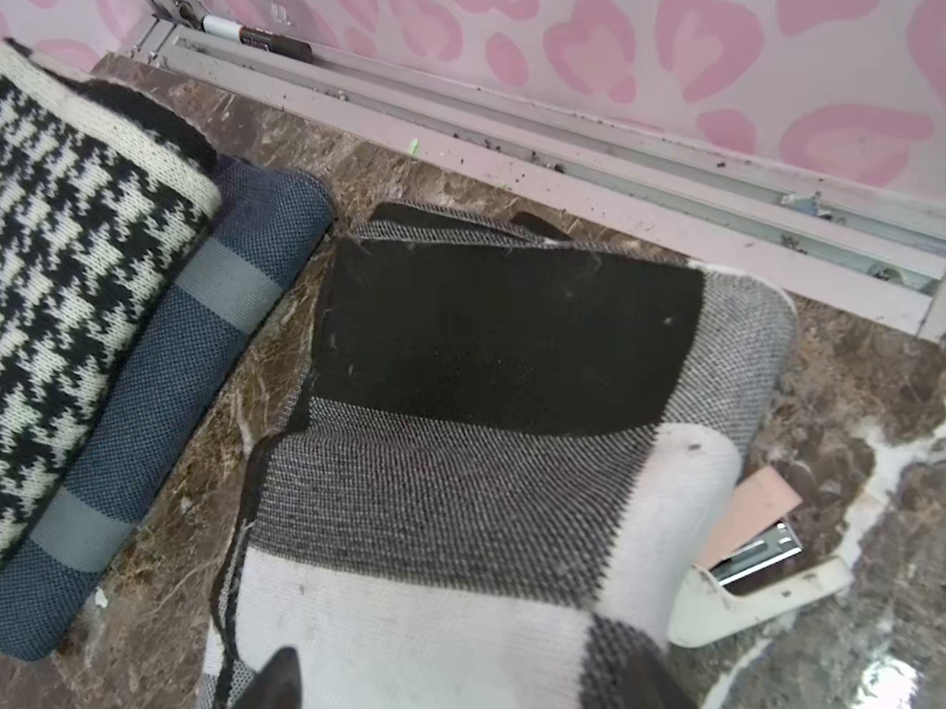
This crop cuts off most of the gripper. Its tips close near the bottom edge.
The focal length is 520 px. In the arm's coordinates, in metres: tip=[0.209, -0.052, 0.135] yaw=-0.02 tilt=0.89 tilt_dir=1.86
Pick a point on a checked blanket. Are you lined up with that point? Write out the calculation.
Checked blanket: pixel (562, 348)
Going straight down, the gripper lands at: (571, 635)
Gap right in the picture ≈ 0.017 m
Gap up in the picture ≈ 0.075 m
Picture right, in the arm's axes = (cos(yaw), sin(yaw)) = (cos(-0.02), sin(-0.02)) = (1.000, -0.020)
Picture up, in the arm's axes = (-sin(yaw), cos(yaw)) = (0.020, 1.000)
Move = gap right × picture right + gap up × picture up = 0.017 × (1.000, -0.020) + 0.075 × (0.020, 1.000) = (0.019, 0.075) m
Goal = tip + move = (0.209, -0.052) + (0.019, 0.075) = (0.228, 0.023) m
Distance to move = √(0.019² + 0.075²) = 0.077 m
Lined up (within 0.02 m)? 0.077 ≥ 0.02, so no
